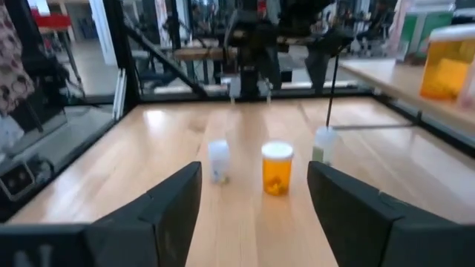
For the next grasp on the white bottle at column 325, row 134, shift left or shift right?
right
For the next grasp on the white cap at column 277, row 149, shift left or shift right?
right
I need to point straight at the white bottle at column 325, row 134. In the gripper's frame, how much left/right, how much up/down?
13.2cm right / 8.0cm down
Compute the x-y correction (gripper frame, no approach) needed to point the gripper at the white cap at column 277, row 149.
4.7cm right / 8.1cm down
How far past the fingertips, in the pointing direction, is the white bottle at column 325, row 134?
about 26.2cm
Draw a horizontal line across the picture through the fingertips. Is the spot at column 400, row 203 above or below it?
below
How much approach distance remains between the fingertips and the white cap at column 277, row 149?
about 20.6cm
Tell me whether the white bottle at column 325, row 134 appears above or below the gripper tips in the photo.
above
